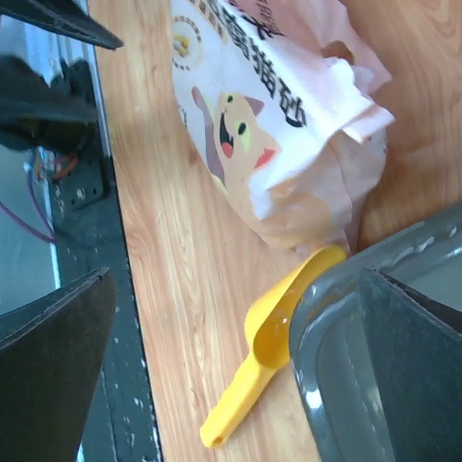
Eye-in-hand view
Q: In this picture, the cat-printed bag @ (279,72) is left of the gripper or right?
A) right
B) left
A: A
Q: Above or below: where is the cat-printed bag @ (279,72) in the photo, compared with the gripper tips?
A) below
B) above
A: B
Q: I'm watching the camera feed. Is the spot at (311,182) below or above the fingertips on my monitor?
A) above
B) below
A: A
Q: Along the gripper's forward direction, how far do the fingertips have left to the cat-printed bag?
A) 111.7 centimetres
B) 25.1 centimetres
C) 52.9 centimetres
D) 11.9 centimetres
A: D
